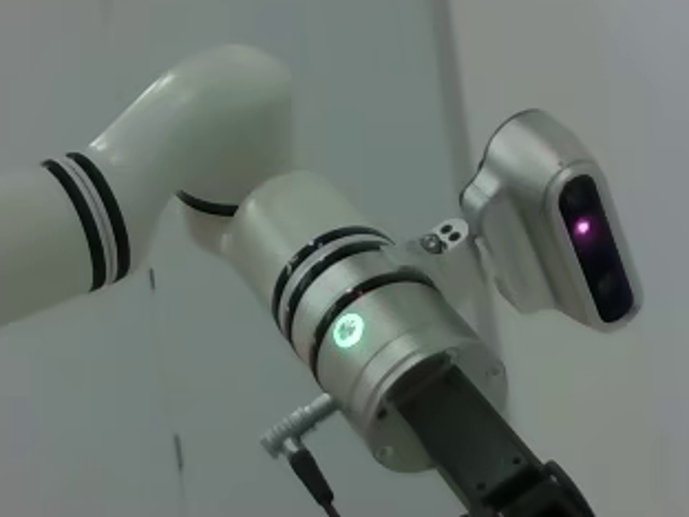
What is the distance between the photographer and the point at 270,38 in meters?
1.411

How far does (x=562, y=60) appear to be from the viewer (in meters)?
1.131

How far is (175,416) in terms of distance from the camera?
1377mm

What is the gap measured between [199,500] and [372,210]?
0.352 metres

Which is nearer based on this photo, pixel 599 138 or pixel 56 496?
pixel 599 138

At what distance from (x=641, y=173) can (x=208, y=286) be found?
1.744 ft

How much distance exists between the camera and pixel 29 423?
137.0 centimetres

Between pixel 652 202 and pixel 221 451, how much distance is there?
56.8 cm

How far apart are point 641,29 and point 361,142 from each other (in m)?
0.467

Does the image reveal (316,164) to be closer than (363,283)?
No

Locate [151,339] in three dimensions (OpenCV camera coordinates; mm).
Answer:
(-201, 84, 1383)

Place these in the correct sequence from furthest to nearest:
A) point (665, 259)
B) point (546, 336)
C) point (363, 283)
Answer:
point (546, 336) > point (665, 259) > point (363, 283)

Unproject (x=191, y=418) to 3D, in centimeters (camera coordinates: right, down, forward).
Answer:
(-16.0, 16.7, 137.7)

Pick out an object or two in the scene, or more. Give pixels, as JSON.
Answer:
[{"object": "green ring", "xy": [347, 325]}]

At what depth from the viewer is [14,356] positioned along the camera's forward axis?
4.512 ft

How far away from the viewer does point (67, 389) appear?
4.509 feet

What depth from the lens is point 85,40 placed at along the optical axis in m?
1.400

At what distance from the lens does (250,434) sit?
1379 millimetres
